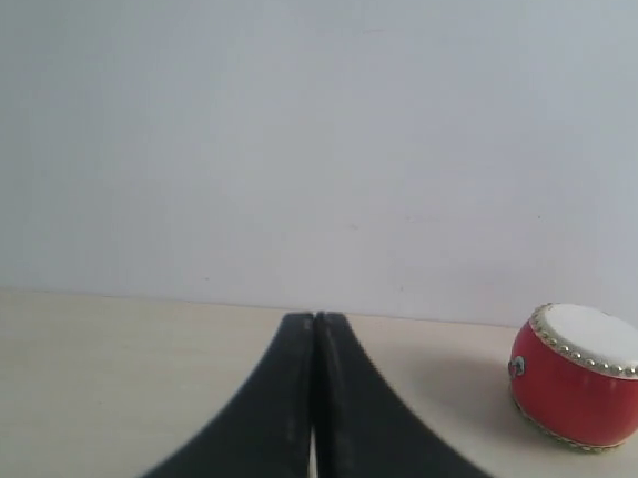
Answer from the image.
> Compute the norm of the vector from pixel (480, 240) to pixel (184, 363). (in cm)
Somewhere around 39.3 centimeters.
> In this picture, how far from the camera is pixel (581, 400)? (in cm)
Roughly 53.7 centimeters from the viewpoint.
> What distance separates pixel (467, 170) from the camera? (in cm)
About 66.3 centimeters.
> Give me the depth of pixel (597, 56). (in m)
It's roughly 0.615 meters from the lens.
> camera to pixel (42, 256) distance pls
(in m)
It's about 0.667 meters away.
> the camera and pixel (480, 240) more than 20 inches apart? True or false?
true
